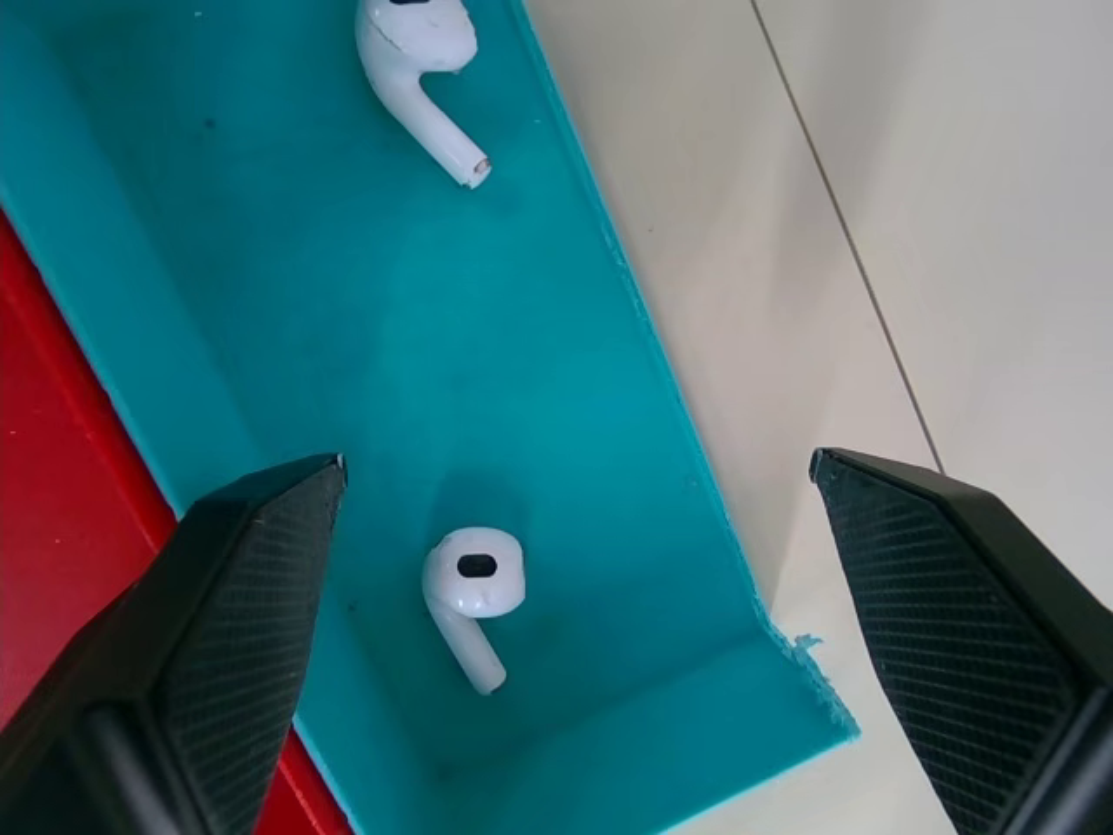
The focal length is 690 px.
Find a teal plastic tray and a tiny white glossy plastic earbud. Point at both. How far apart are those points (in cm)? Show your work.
Teal plastic tray: at (313, 348), depth ≈ 19.3 cm
Tiny white glossy plastic earbud: at (472, 601), depth ≈ 17.3 cm
Difference in the image plane ≈ 8.0 cm
Depth difference = 19.3 − 17.3 = 2.0 cm
Total distance = √(difference in the image plane² + depth difference²) = √(8.0² + 2.0²) = 8.2 cm
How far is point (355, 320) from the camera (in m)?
0.178
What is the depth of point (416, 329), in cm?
18.1
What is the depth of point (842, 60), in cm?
19.5
